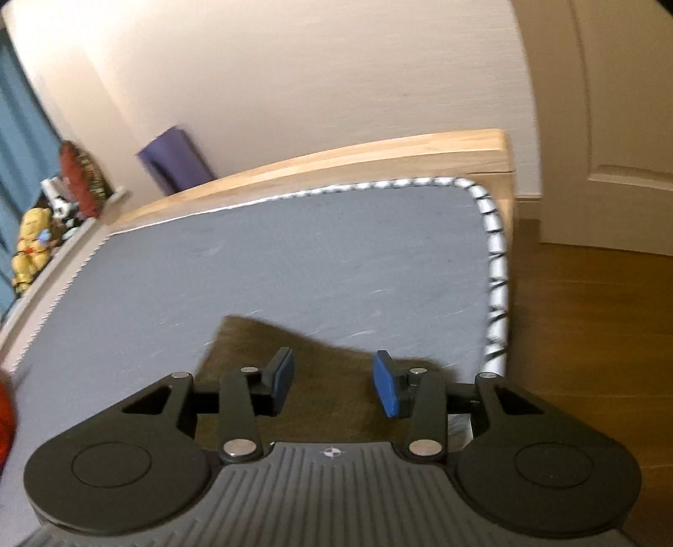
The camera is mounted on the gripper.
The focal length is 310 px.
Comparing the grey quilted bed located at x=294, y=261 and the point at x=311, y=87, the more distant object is the point at x=311, y=87.
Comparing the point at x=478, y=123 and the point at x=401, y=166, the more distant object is the point at x=478, y=123.
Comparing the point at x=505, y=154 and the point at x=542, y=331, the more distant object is the point at x=542, y=331.
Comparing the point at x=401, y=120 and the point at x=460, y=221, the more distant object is the point at x=401, y=120.
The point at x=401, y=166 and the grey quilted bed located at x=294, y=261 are 19.3 cm apart.
